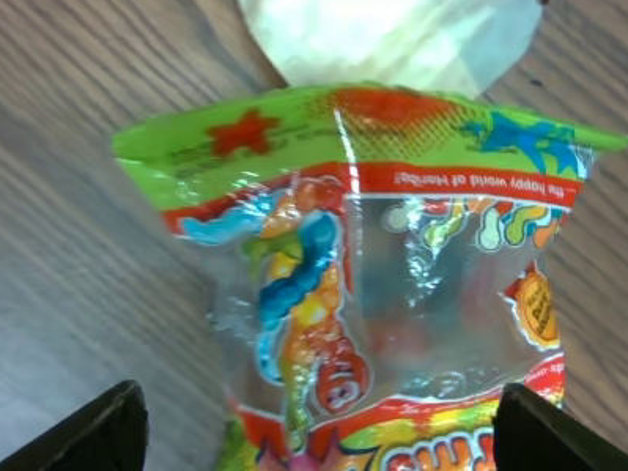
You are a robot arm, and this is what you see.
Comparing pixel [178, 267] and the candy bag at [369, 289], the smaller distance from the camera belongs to the candy bag at [369, 289].
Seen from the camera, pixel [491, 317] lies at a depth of 0.149 m.
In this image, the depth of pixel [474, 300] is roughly 0.146 m.
